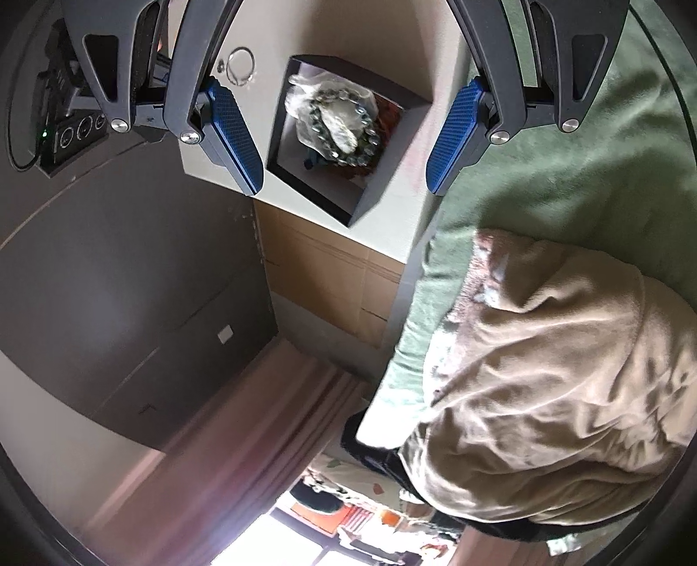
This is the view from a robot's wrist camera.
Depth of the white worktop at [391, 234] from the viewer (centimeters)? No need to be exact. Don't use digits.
twenty-seven centimetres

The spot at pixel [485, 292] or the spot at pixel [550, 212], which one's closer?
the spot at pixel [550, 212]

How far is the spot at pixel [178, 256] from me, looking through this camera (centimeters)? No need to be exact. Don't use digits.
eighty-four centimetres

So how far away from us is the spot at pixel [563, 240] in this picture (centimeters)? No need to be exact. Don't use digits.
seventeen centimetres

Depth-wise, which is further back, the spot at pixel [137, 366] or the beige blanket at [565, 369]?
the spot at pixel [137, 366]

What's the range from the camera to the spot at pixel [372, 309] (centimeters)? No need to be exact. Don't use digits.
one hundred nine centimetres

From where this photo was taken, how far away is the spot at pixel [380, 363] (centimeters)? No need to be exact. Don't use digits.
one hundred thirty centimetres

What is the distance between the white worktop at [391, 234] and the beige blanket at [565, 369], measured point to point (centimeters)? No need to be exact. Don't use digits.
twenty-two centimetres

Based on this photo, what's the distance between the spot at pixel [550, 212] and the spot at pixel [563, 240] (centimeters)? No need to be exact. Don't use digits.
three centimetres

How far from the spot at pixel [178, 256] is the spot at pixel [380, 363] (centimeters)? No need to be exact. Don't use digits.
one hundred six centimetres

